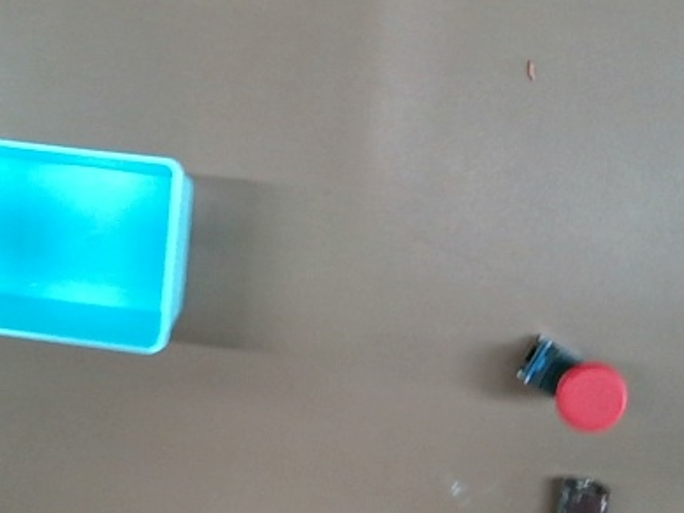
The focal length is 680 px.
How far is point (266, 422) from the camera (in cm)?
45.7
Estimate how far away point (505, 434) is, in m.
0.451
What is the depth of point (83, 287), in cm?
45.0
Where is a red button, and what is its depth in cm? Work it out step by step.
Position in the image: (591, 389)
Edge pixels: (556, 397), (626, 397)
Apparent size = 626 − 556 = 70 px
Real size ≈ 3.8 cm
Distance from the camera = focal length × real size / apparent size = 680 × 3.8 / 70 = 36.9 cm
